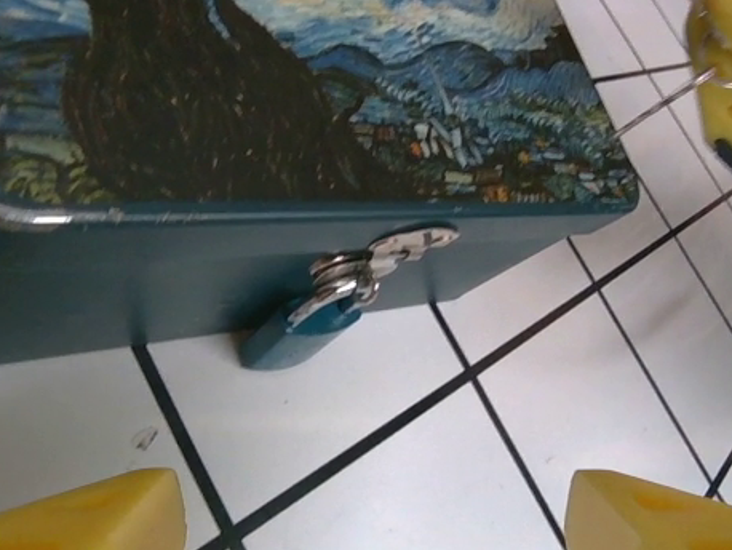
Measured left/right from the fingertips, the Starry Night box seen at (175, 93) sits 31 mm to the left.
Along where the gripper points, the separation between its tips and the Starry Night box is 31 mm.
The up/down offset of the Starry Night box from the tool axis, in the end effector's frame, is 53 mm up.
